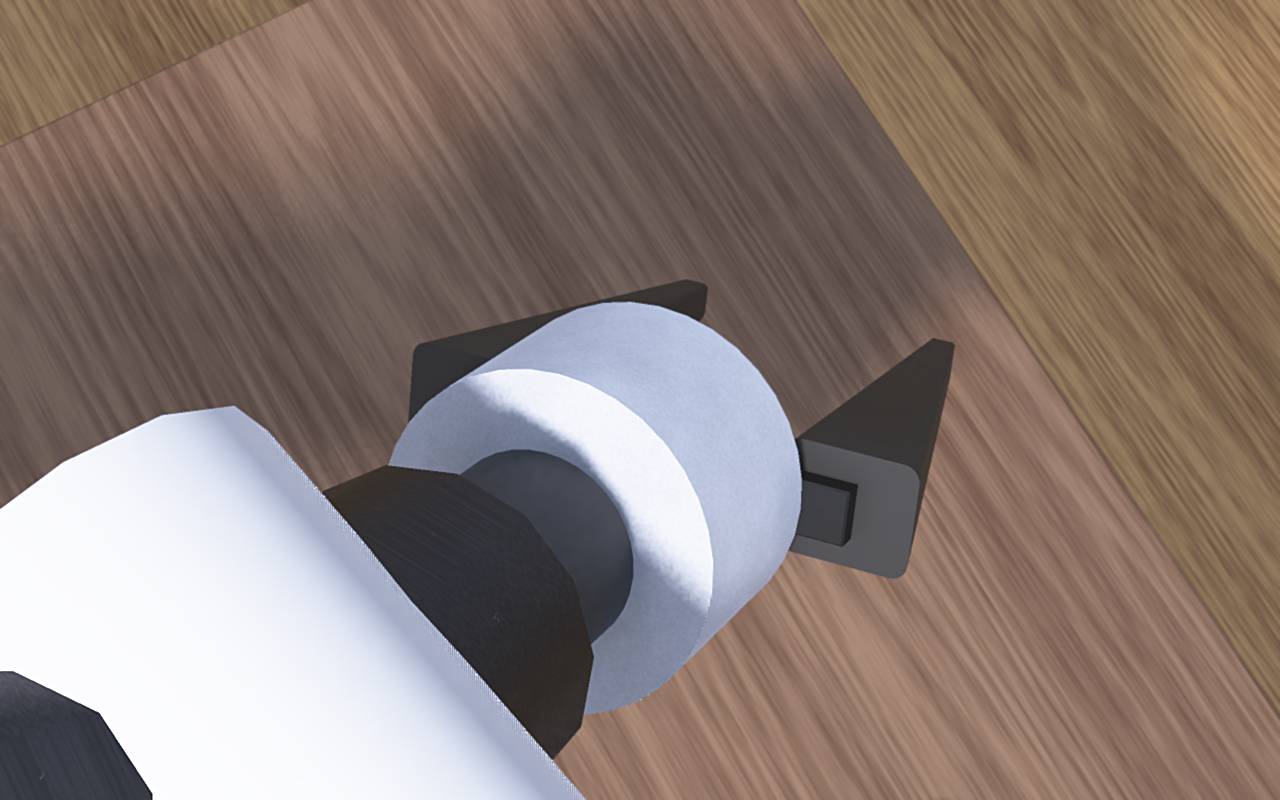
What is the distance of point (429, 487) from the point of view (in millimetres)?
491

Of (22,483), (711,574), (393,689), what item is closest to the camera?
(393,689)

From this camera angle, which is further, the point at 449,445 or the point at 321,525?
the point at 449,445

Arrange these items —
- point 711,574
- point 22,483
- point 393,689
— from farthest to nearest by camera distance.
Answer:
point 22,483 > point 711,574 > point 393,689

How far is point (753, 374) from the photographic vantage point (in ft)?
1.881

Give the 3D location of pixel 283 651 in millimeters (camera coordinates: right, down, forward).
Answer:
(-55, 39, 419)

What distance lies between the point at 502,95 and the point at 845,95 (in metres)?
0.120

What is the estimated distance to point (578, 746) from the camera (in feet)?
2.811

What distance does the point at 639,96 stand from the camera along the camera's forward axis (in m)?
0.947

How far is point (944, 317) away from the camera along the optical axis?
3.003 ft

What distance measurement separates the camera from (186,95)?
0.945 metres

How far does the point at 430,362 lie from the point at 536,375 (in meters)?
0.081

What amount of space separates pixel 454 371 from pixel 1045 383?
342mm

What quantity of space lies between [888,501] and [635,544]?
6.5cm

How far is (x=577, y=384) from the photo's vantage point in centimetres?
53.7

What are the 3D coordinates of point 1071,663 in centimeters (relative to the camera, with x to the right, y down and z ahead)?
(13.8, 8.4, 86.9)

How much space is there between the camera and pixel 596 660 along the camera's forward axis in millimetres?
555

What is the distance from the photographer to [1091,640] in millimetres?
872

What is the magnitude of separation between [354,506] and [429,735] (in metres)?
0.074

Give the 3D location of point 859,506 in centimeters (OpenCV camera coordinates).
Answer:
(4.7, 2.3, 58.3)

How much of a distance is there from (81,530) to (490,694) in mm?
73
